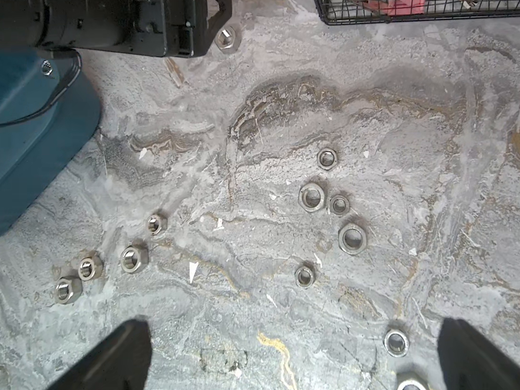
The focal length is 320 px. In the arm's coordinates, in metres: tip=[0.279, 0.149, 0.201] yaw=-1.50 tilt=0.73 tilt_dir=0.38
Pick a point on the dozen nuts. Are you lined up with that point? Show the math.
Dozen nuts: at (352, 237)
Where the gripper would land, going straight down: (356, 269)
Gap right in the image ≈ -0.003 m
Gap up in the image ≈ 0.025 m
Image right, in the arm's axes = (cos(yaw), sin(yaw)) = (cos(-1.50), sin(-1.50)) = (0.071, -0.997)
Image up, in the arm's axes = (-sin(yaw), cos(yaw)) = (0.997, 0.071)
Move = gap right × image right + gap up × image up = -0.003 × (0.071, -0.997) + 0.025 × (0.997, 0.071) = (0.025, 0.005) m
Target = tip + move = (0.279, 0.149) + (0.025, 0.005) = (0.304, 0.154) m
Distance to move = √(0.025² + 0.005²) = 0.025 m
Lined up (within 0.02 m)? 0.025 ≥ 0.02, so no
